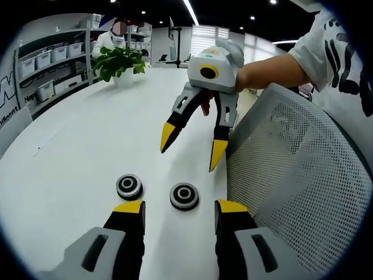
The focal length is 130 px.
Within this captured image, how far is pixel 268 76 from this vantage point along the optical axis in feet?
0.709

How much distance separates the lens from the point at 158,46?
13.715ft

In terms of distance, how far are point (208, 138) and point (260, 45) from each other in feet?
19.273

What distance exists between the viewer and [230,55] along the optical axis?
0.140 meters

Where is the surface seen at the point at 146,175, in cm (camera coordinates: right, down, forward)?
(-7.1, 6.2, 21.3)

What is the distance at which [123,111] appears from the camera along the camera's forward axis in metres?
0.417

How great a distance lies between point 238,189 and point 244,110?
102.16 inches

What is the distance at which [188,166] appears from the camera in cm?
23.8

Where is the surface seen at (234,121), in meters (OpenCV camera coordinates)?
(0.073, -0.029, 0.183)

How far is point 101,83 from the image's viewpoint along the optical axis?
0.922 m

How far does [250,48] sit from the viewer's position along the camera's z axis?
147.14 inches

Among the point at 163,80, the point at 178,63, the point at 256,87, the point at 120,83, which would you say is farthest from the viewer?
the point at 178,63

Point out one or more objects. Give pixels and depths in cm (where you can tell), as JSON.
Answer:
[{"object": "potted plant", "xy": [119, 60], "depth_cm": 56.6}, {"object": "grey mesh chair", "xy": [296, 178]}]

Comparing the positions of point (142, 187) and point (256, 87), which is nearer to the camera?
point (142, 187)

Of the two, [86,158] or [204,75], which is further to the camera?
[86,158]

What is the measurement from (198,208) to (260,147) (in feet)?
0.521

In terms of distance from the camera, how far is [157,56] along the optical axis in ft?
14.537

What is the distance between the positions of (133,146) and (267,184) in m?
0.276
